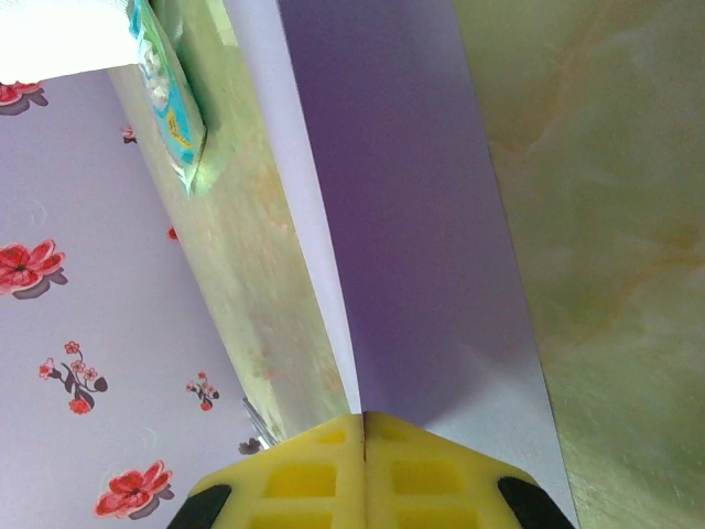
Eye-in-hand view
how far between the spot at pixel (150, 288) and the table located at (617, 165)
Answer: 29.9 inches
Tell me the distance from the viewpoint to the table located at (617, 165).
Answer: 2.4 inches
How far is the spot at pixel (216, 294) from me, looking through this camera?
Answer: 20.1 inches
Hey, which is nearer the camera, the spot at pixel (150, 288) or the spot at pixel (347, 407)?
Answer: the spot at pixel (347, 407)
